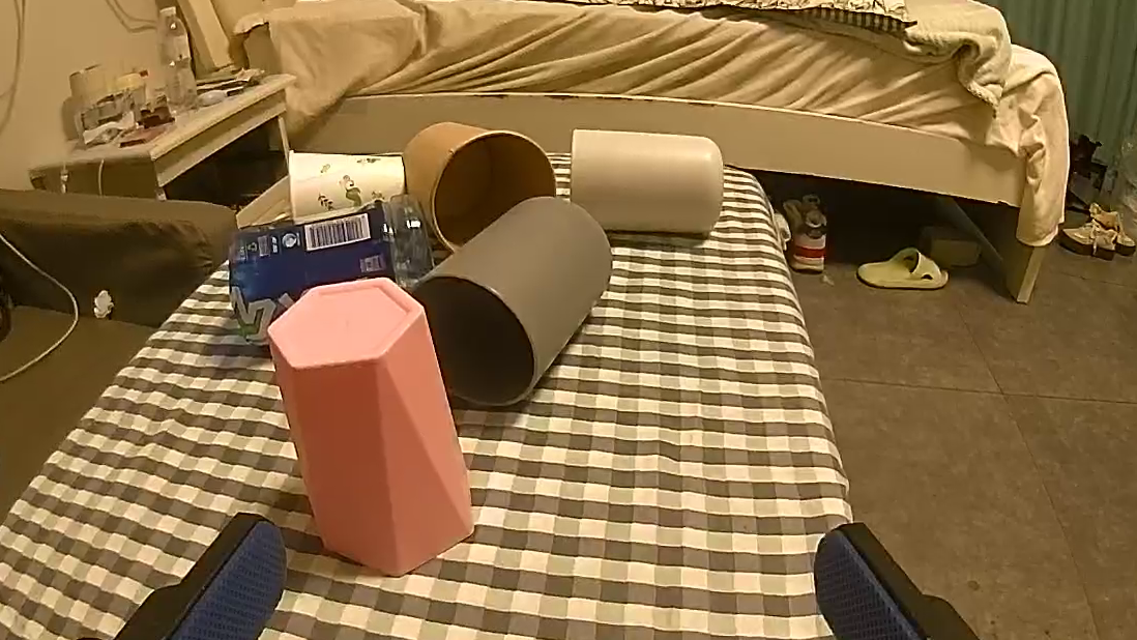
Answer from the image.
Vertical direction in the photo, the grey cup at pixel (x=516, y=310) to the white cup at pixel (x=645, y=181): up.
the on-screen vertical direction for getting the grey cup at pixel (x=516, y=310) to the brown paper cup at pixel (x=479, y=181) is up
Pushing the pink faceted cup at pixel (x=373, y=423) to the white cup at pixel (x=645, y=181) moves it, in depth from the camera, farther
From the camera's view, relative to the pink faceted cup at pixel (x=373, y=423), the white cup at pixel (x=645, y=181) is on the right.
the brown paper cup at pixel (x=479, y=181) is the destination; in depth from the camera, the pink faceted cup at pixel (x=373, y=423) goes farther
